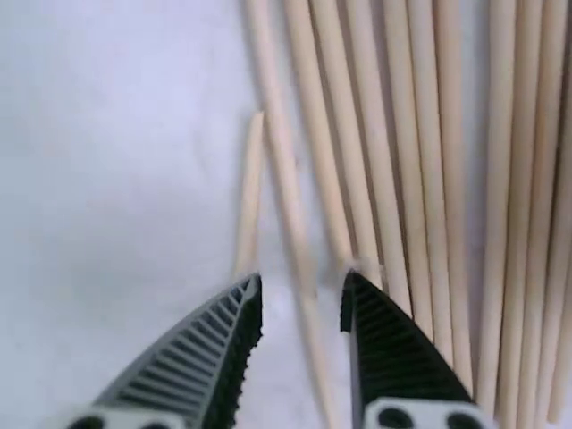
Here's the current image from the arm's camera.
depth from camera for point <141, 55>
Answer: It's roughly 11.6 centimeters from the lens.
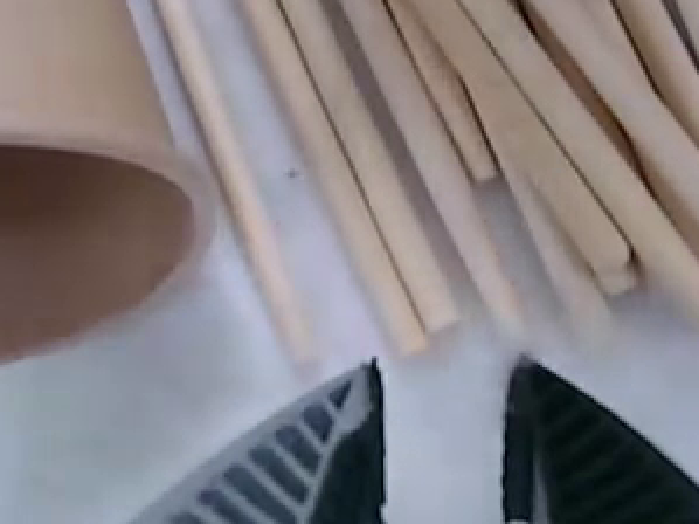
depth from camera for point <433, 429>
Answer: It's roughly 15.1 centimeters from the lens.
